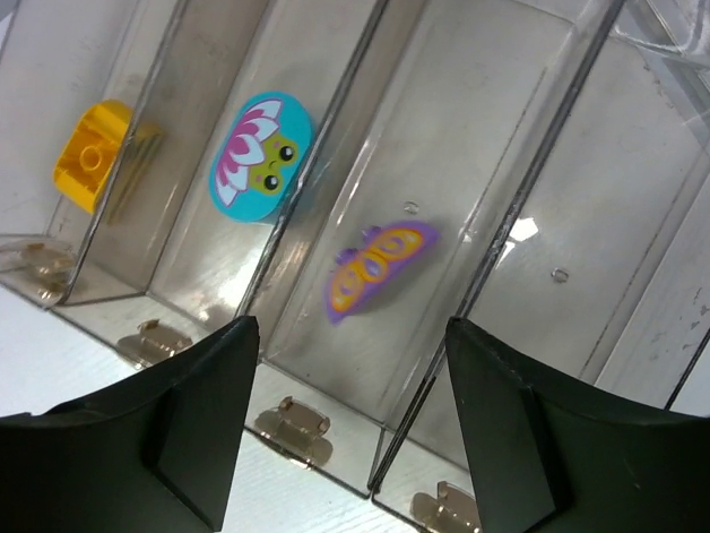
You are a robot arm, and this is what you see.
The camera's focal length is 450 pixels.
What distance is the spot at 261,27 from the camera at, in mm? 238
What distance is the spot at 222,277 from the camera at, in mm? 248
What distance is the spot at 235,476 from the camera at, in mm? 250
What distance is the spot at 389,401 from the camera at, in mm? 233
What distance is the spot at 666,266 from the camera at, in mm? 208
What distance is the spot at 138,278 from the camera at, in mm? 253
